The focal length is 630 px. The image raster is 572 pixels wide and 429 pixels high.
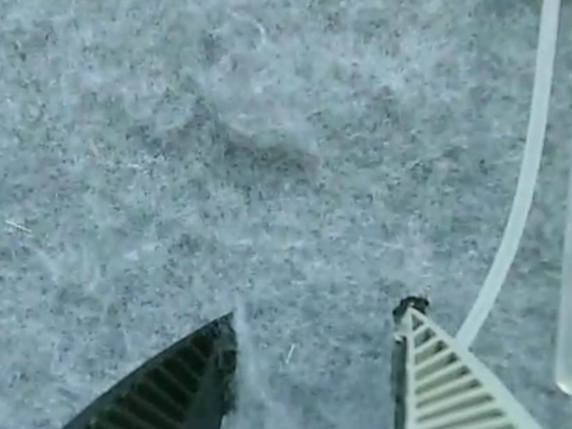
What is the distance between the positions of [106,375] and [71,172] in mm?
45

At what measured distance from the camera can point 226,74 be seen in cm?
13.7

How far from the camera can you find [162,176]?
136 millimetres

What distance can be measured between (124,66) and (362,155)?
0.183ft

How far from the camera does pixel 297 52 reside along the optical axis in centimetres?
13.6

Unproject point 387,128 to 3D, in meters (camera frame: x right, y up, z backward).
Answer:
(0.021, 0.018, -0.133)

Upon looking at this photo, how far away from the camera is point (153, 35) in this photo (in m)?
0.14

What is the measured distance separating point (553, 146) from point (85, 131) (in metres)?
0.10

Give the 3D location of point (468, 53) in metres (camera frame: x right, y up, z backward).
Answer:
(0.037, 0.033, -0.134)

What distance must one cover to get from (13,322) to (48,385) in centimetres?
1.6

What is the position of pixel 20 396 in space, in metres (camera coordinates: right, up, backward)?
(-0.058, -0.040, -0.134)

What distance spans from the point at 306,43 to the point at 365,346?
0.07 m

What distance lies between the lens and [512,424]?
0.314 feet

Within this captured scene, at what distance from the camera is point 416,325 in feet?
0.40

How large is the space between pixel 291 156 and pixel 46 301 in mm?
62

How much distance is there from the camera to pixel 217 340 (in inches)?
4.80

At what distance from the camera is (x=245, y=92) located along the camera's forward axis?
0.446 ft

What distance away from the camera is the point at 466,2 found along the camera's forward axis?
0.14 metres
